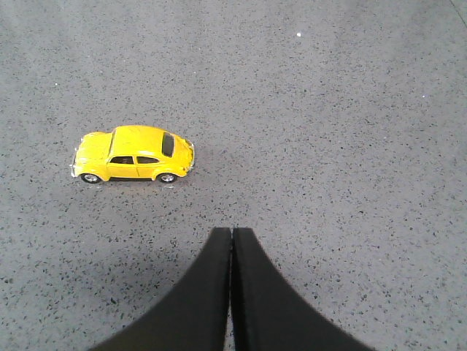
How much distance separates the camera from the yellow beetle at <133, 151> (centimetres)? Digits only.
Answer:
31.3
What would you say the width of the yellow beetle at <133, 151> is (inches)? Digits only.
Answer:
1.9
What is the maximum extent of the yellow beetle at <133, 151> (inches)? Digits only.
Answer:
4.2
